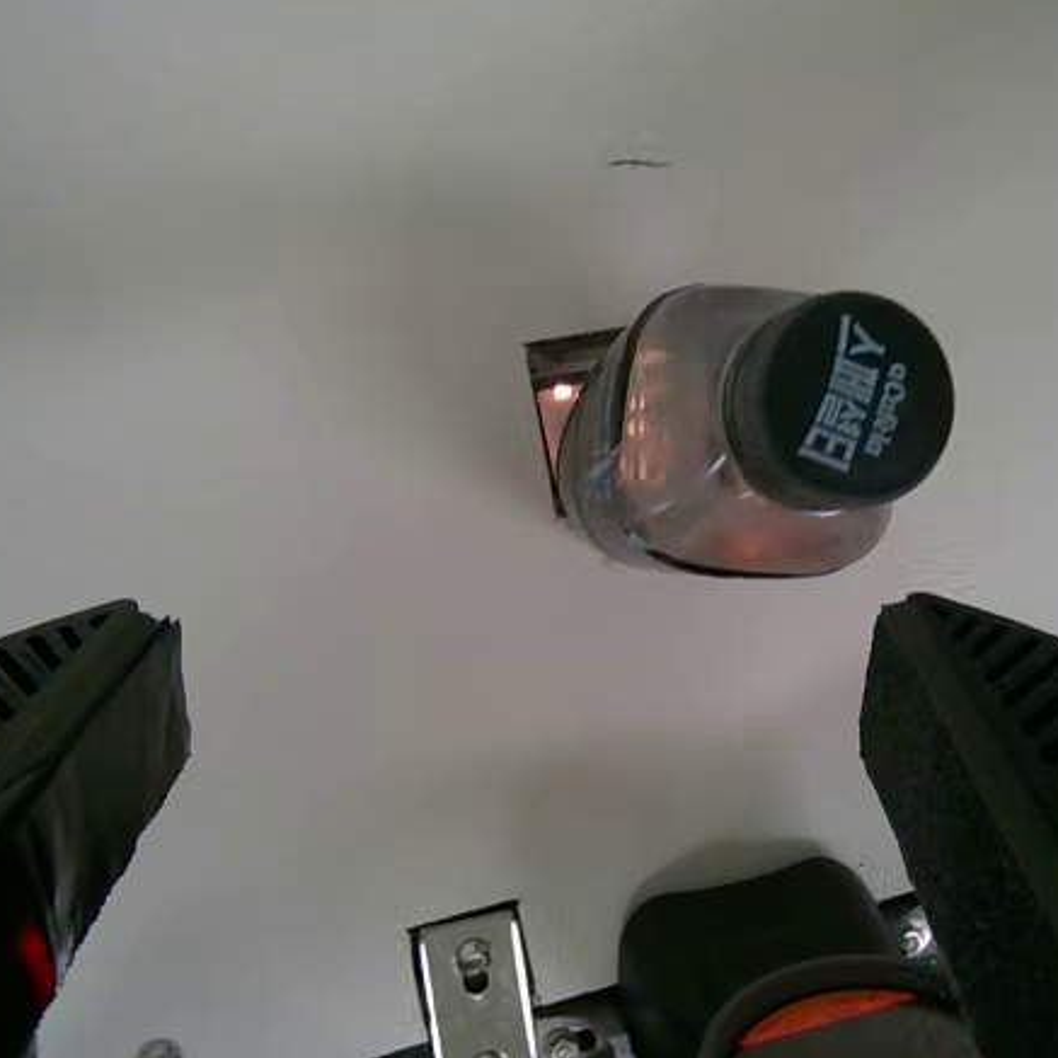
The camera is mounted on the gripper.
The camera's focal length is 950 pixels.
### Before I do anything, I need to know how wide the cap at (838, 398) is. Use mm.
42 millimeters

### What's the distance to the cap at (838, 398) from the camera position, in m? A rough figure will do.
0.17 meters

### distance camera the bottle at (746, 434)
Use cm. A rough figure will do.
17 centimeters

